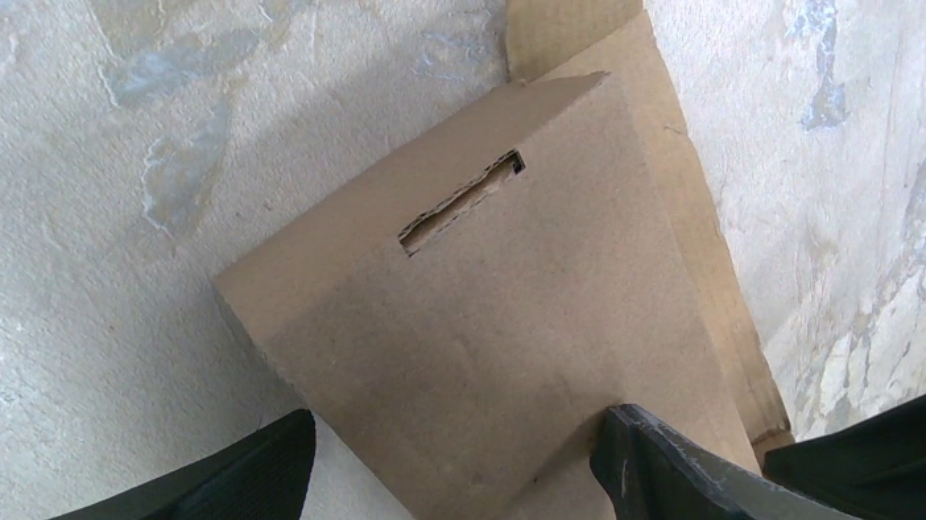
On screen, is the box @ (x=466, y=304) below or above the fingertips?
above
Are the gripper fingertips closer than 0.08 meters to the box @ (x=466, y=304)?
yes
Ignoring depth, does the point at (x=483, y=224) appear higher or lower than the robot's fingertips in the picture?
higher
